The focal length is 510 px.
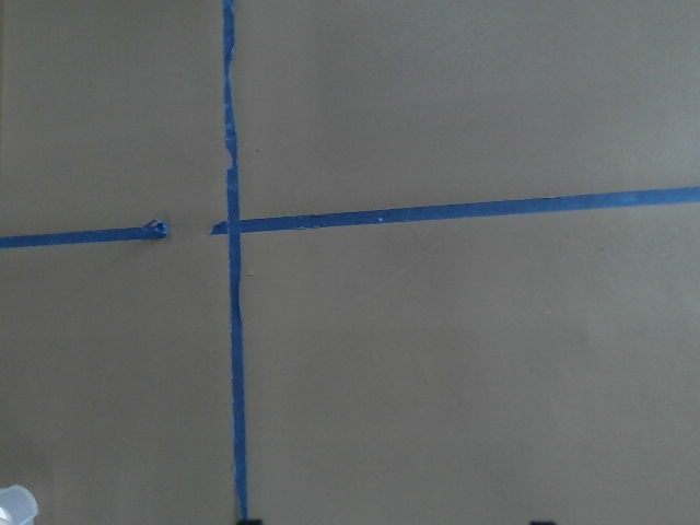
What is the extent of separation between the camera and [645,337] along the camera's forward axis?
332 mm

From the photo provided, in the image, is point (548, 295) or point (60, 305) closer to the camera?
point (548, 295)

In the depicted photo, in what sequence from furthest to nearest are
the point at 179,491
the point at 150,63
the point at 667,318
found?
the point at 150,63 → the point at 179,491 → the point at 667,318

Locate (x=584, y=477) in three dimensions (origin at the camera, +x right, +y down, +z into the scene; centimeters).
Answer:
(15.4, 14.3, 33.4)

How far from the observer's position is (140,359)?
0.40m

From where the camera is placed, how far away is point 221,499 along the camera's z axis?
37.8cm

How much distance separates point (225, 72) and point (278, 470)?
30.7 cm

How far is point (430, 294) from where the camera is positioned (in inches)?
14.11

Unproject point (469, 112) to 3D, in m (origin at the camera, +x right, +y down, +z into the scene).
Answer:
(0.084, -0.106, 0.360)

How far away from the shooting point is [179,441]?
38.7 centimetres

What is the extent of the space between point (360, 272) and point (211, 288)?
11.7 cm

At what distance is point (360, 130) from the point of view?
37.4 centimetres

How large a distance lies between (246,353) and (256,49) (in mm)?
235

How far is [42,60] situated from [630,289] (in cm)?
49.6

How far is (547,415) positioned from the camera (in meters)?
0.34

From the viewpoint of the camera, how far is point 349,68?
378 mm

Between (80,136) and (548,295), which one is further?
(80,136)

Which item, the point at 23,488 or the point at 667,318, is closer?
the point at 667,318

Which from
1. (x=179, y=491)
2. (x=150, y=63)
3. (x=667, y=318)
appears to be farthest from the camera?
(x=150, y=63)

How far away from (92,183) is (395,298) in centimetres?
26.4

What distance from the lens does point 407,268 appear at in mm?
362

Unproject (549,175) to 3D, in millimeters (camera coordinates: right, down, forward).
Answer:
(136, -59, 348)

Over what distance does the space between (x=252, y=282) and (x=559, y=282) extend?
0.722ft
